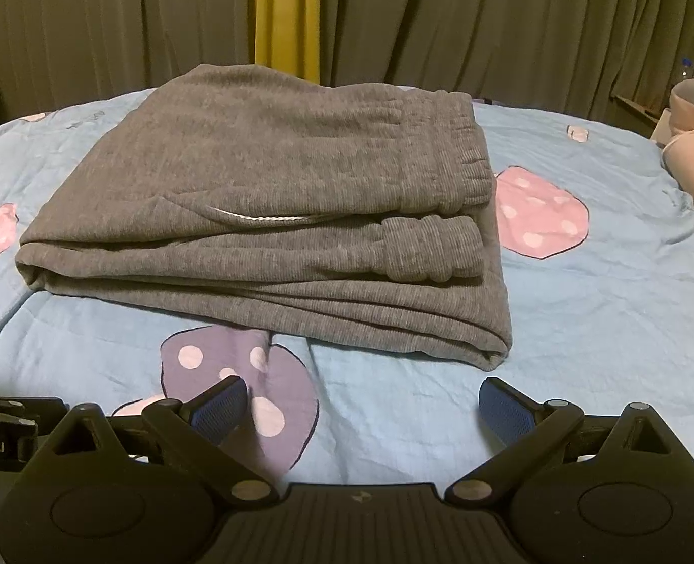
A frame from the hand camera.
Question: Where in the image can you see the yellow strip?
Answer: (285,6)

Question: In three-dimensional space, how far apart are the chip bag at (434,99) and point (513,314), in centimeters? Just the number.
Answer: not found

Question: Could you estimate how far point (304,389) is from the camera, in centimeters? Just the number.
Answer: 16.0

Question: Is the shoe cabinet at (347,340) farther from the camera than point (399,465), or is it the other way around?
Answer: no shoe cabinet in view

